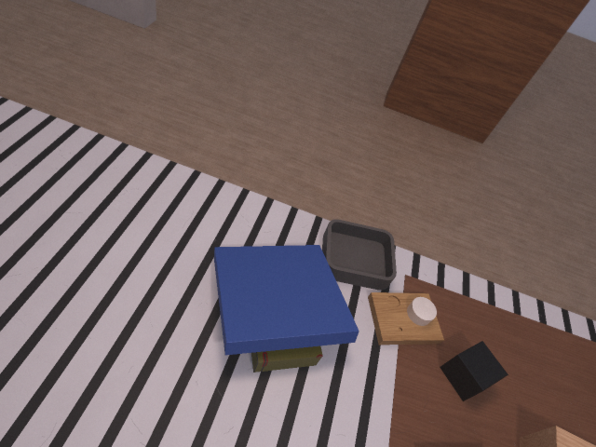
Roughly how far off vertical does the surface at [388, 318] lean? Around 90°.
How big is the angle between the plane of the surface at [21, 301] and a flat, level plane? Around 0°.
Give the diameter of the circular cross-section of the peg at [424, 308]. Around 3.7 centimetres.
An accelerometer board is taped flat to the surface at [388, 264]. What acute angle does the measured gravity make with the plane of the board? Around 6°.
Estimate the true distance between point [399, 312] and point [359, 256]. Around 11.0 centimetres.
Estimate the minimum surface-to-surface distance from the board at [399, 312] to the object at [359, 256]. Around 1.2 centimetres.
